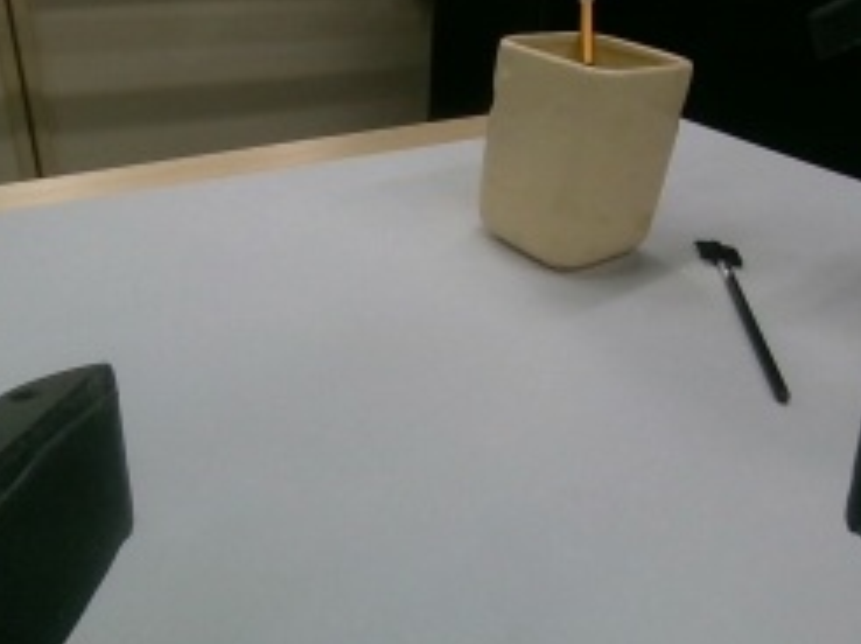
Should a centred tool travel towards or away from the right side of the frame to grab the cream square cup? towards
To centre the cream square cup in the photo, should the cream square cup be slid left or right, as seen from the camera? left
